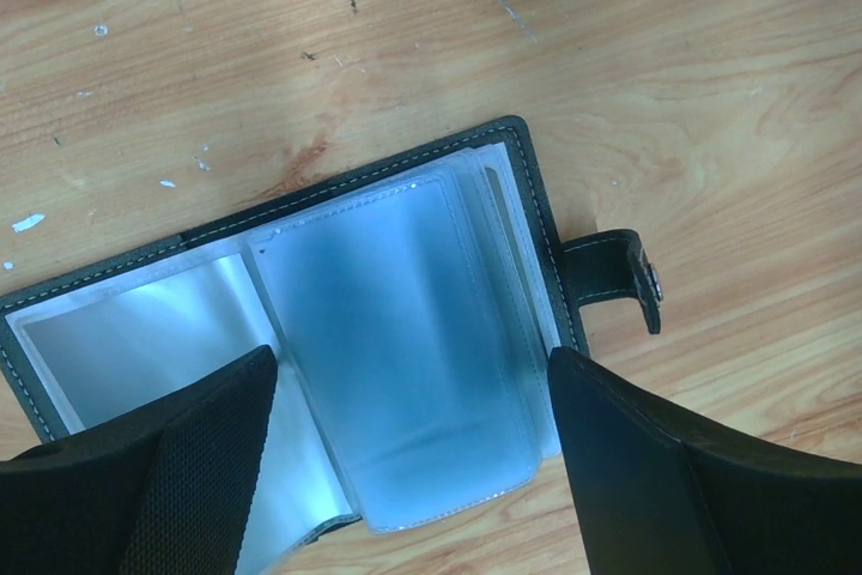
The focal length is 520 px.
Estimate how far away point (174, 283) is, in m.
0.141
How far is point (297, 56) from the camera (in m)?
0.138
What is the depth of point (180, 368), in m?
0.146
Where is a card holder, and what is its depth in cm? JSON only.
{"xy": [402, 278], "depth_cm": 13.8}
